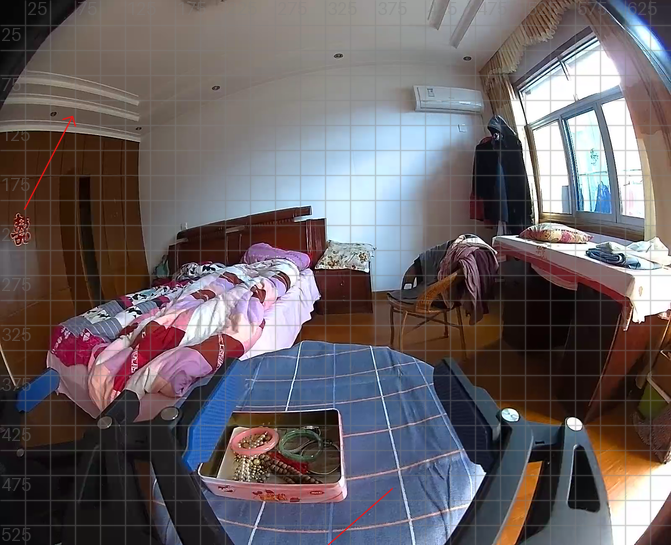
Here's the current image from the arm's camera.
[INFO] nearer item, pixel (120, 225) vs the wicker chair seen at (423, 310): wicker chair seen at (423, 310)
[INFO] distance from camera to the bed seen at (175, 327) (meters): 0.97
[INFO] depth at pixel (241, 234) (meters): 2.57
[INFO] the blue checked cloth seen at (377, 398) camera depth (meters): 0.45
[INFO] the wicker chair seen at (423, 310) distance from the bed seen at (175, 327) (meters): 1.23
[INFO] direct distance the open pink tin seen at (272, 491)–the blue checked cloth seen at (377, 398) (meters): 0.27
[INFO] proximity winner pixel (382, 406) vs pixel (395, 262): pixel (382, 406)
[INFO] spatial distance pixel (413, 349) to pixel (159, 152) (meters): 3.90
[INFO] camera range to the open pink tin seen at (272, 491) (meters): 0.24
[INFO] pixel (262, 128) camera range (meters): 2.41
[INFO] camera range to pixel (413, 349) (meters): 1.65
